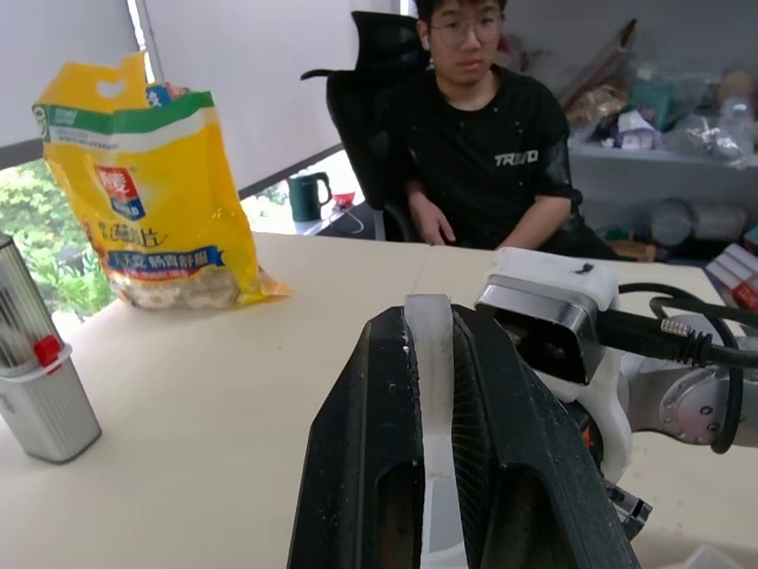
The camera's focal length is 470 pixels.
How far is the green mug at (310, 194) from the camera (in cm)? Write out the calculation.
True size ≈ 14.8 cm
Opposite edges: (307, 176), (314, 219)
Size in the image = sqrt((314 - 307)^2 + (219 - 176)^2) = 44 px
Depth = focal length * true size / size in the image = 470 * 14.8 / 44 = 158.1 cm
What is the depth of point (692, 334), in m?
0.14
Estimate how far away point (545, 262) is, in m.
0.17
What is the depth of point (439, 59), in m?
0.92
